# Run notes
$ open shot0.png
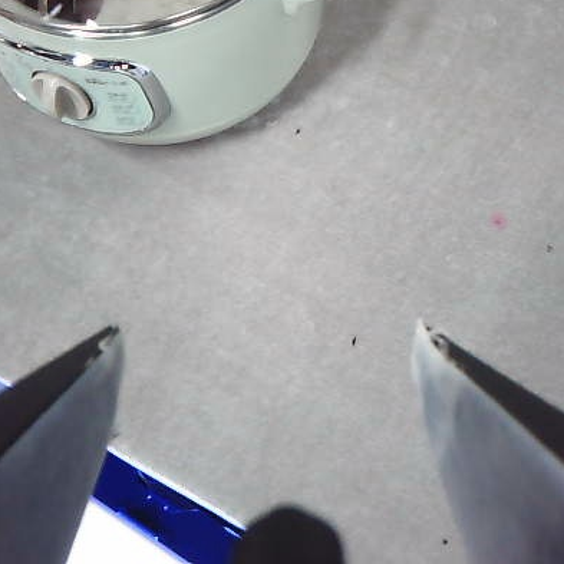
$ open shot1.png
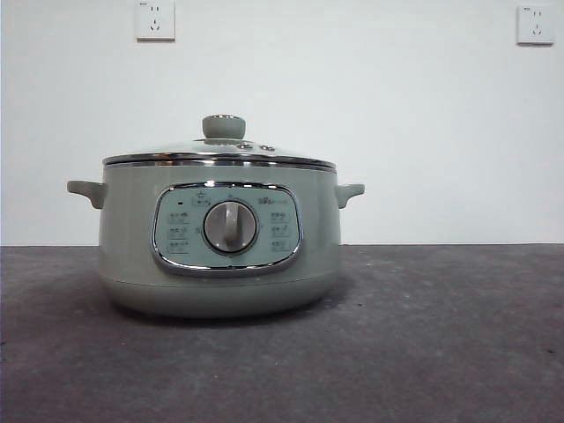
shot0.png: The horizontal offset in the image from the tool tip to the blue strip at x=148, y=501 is 8 cm to the left.
